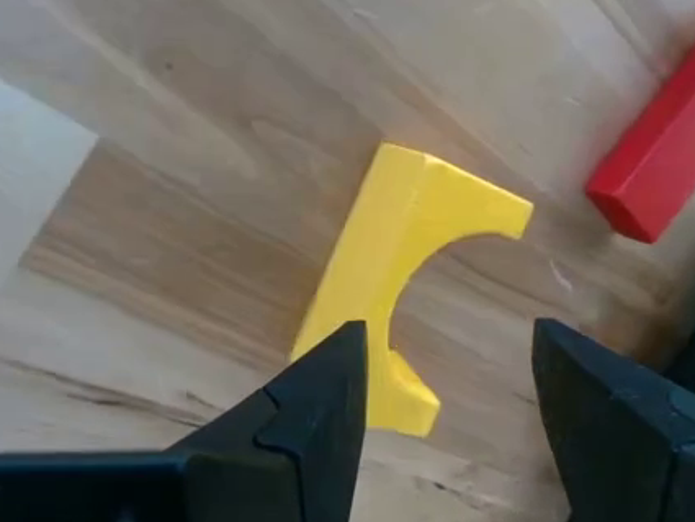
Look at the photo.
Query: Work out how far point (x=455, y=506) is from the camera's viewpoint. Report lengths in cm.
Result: 18.5 centimetres
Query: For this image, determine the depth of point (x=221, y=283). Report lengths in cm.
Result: 13.6 centimetres
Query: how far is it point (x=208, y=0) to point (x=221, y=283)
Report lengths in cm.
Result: 6.4 centimetres
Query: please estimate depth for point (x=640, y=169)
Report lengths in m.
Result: 0.146 metres
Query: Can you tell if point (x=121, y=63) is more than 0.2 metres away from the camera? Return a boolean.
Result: false
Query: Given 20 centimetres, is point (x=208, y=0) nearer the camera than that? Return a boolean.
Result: true
